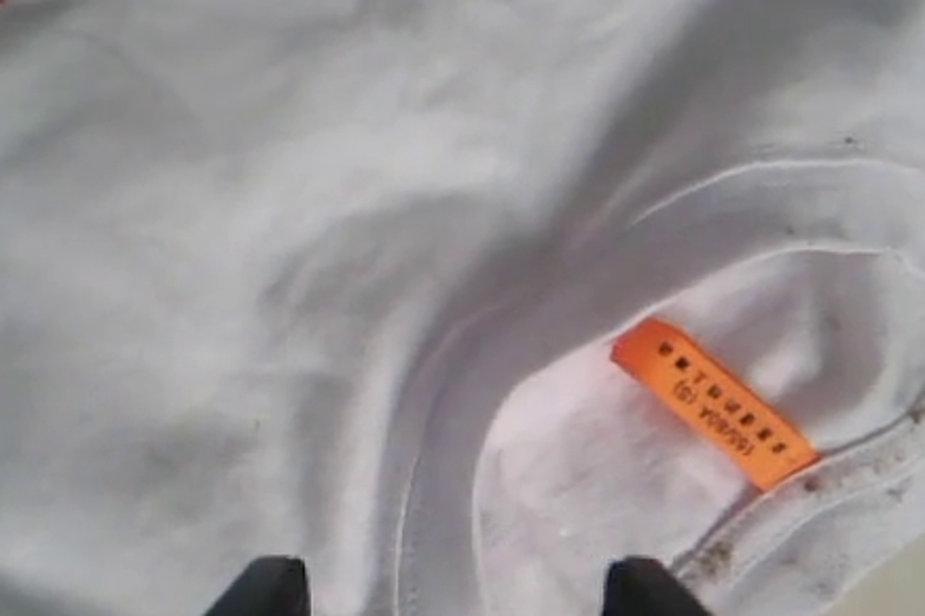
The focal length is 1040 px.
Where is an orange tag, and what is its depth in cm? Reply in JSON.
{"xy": [708, 403], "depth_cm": 20.8}
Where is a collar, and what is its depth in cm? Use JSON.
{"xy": [432, 492], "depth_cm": 19.6}
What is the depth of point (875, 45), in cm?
21.4
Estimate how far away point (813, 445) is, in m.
0.220
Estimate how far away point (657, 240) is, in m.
0.204
